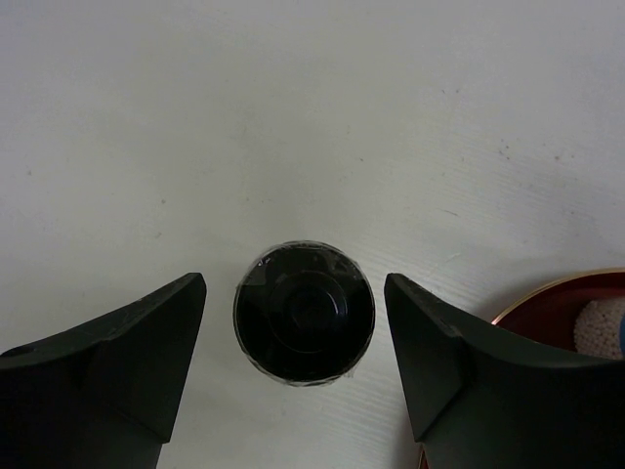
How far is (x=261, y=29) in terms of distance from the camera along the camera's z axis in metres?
0.304

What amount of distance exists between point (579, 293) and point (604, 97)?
0.549ft

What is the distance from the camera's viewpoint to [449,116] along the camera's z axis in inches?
11.61

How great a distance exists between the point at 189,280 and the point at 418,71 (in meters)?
0.258

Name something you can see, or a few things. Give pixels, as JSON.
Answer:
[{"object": "black-capped bottle", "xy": [305, 313]}]

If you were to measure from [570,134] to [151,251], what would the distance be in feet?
1.082

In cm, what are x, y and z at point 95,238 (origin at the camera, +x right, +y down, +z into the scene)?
(-14.6, -0.1, 26.2)

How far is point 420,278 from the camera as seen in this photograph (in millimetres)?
267

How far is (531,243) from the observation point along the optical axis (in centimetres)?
27.6

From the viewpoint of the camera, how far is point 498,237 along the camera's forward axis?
0.276 metres

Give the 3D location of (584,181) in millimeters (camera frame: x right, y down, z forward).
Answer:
(214, -45, 289)

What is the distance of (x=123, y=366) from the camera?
0.289 feet

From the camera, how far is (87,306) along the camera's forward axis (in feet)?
0.826

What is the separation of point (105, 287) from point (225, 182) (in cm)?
10.8

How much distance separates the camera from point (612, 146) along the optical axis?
296 millimetres

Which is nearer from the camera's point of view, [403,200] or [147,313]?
[147,313]

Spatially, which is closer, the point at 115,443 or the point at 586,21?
the point at 115,443
